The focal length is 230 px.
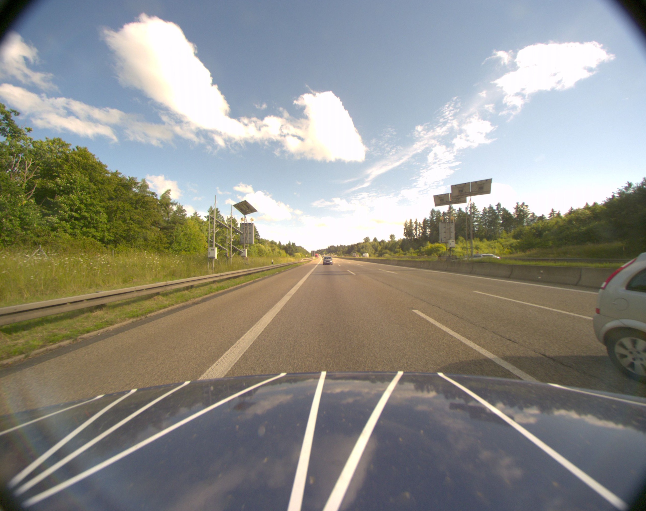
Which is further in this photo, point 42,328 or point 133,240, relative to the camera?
point 133,240

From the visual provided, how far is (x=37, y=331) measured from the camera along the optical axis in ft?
15.5

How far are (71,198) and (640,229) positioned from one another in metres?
70.6

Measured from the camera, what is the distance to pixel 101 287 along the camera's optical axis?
9.19 metres

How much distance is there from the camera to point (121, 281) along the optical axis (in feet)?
33.8

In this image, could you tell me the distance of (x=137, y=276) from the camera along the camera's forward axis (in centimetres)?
1128

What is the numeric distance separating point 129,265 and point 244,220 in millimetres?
11596

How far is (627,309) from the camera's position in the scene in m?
2.67

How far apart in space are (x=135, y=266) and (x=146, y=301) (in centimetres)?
564

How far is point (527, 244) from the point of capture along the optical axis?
5025cm

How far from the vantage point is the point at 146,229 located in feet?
182

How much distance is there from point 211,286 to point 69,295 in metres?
4.85

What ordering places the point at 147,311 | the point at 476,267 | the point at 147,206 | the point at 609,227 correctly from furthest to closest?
the point at 147,206 → the point at 609,227 → the point at 476,267 → the point at 147,311

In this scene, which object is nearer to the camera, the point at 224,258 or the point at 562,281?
the point at 562,281

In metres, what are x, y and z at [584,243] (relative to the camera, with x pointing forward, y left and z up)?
(37.13, -42.50, 2.41)

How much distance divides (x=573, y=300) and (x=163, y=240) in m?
63.5

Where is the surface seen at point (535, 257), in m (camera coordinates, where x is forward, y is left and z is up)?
(34.10, -31.80, 0.15)

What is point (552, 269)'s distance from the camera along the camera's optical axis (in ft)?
12.1

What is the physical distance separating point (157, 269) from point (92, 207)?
34928 mm

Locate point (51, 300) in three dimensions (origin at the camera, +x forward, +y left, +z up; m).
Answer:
(7.37, 8.86, -1.36)

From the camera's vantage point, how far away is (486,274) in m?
15.1

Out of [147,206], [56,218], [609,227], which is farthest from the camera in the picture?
[147,206]

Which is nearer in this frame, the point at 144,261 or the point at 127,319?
the point at 127,319
